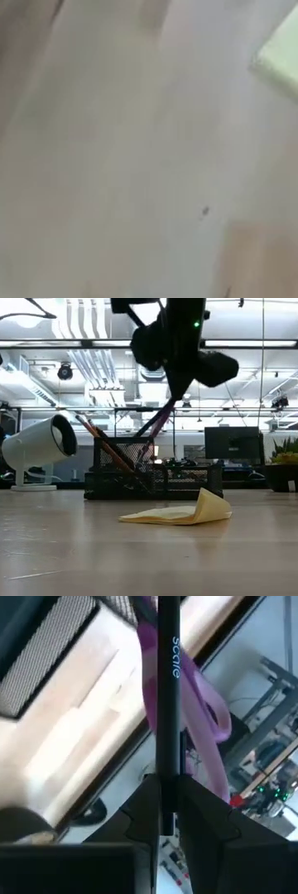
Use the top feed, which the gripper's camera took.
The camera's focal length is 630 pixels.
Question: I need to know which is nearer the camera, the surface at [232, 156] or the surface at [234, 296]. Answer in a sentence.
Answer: The nearer one is the surface at [234, 296].

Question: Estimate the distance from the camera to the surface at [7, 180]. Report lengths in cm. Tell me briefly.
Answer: Roughly 21.9 centimetres.

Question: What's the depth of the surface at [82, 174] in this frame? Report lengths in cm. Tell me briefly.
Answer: Estimated at 23.1 centimetres.

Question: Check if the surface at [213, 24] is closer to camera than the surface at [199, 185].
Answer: no

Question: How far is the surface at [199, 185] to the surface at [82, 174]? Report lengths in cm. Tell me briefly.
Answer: About 4.5 centimetres apart.

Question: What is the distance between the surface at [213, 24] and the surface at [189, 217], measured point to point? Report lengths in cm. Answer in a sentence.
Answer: I get 10.7 centimetres.

